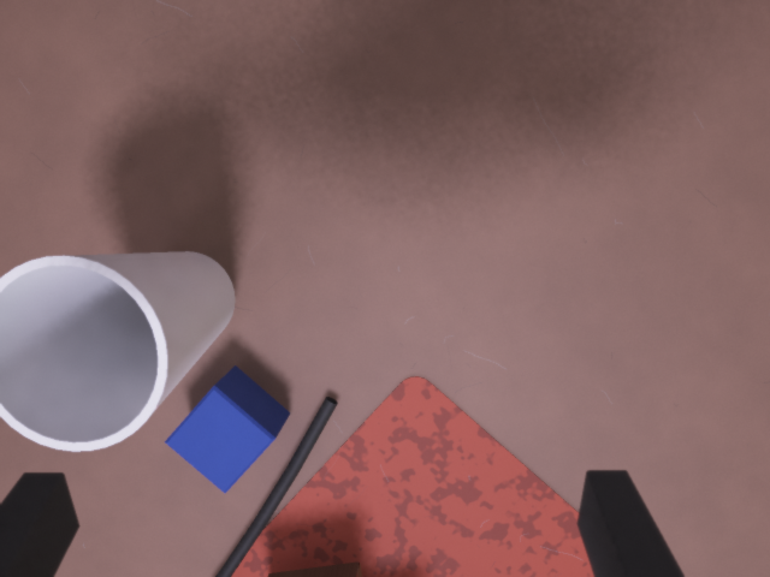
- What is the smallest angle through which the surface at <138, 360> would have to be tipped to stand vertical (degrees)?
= 5
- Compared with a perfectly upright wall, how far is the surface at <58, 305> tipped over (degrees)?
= 5
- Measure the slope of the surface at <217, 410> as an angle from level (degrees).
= 0
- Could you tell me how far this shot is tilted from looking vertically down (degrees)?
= 9
